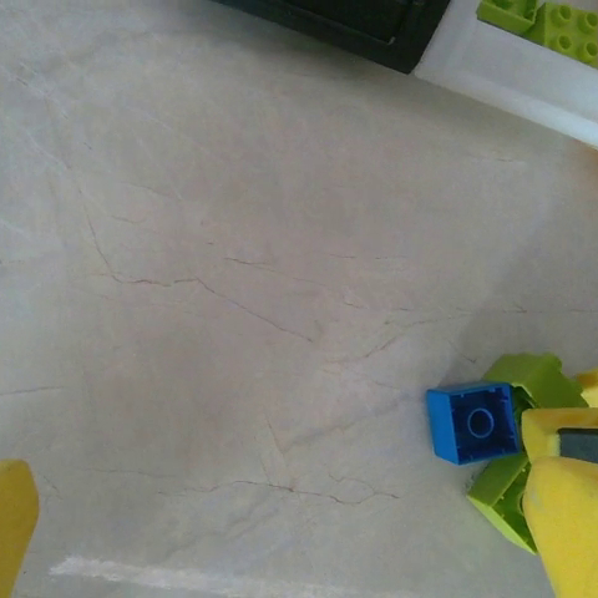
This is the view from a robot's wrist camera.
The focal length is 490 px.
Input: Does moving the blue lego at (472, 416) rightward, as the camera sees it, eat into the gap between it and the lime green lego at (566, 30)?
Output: Yes.
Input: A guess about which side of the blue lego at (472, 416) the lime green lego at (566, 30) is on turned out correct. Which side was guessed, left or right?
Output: Right.
